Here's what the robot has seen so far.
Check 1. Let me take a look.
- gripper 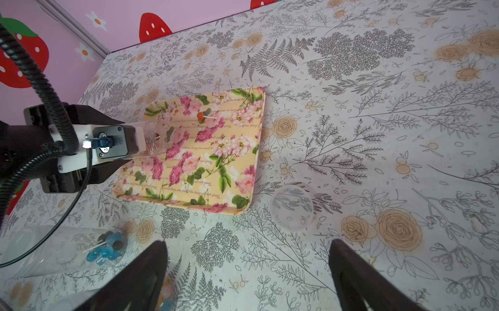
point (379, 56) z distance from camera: 27.9 cm
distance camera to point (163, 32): 61.3 cm
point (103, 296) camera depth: 6.0 cm
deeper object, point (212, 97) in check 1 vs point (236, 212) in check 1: point (212, 97) in check 1
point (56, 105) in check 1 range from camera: 14.1 cm
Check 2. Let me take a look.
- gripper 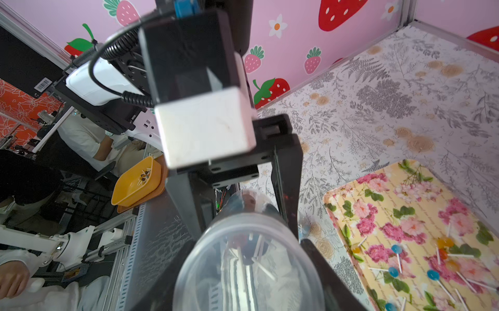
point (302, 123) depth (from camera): 59.7 cm
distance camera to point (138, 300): 55.4 cm
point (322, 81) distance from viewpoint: 65.1 cm
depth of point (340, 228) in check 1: 20.8 cm
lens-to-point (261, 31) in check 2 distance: 58.2 cm
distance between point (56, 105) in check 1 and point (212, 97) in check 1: 24.7 cm
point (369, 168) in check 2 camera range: 42.8 cm
